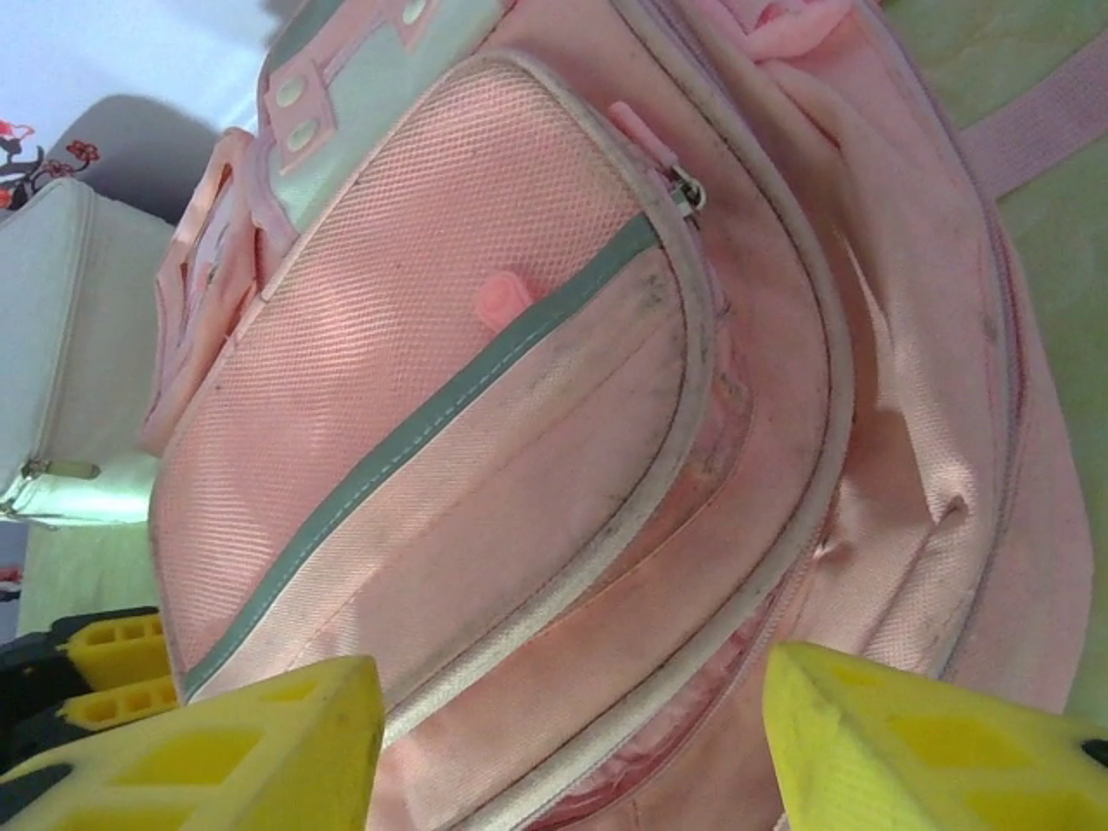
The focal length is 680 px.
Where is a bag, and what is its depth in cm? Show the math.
Pixel: (82, 251)
Edges: (85, 186), (85, 523)
Span in pixels = 523 − 186 = 337 px
True span ≈ 22.7 cm
Depth = focal length × true span ÷ span in pixels = 680 × 22.7 ÷ 337 = 45.8 cm
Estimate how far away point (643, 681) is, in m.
0.148
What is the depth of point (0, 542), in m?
0.675
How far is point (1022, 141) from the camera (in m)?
0.206
